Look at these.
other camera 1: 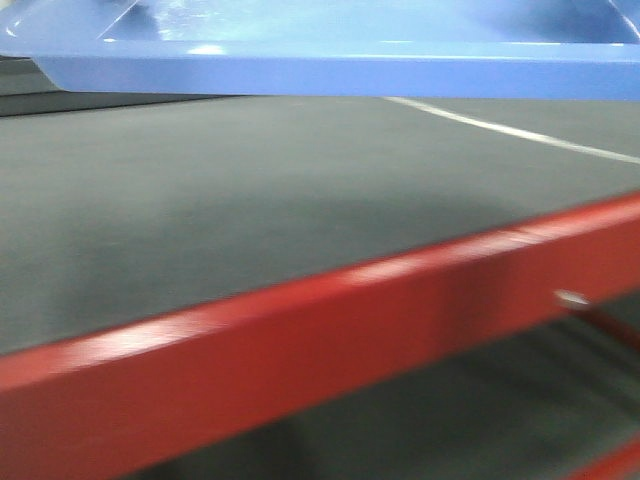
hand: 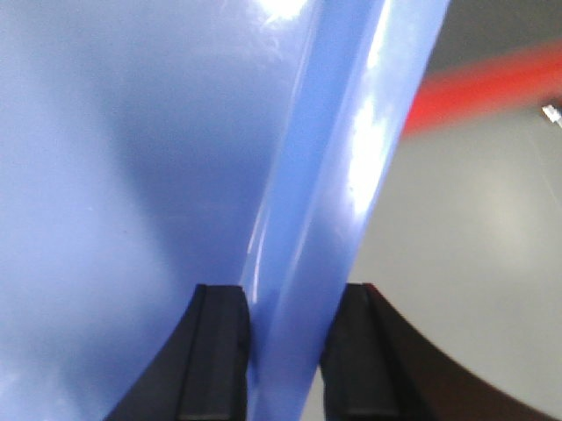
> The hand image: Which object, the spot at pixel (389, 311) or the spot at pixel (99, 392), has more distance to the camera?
The spot at pixel (99, 392)
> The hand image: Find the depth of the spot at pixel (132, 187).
15.5 cm
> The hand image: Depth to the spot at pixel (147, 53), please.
14.5 cm
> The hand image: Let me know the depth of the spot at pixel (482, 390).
6.9 cm
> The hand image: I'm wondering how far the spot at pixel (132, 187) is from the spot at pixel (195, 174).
2.3 cm
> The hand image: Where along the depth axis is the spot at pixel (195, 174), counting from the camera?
15.8 cm
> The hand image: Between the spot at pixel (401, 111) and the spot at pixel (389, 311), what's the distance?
4.6 cm
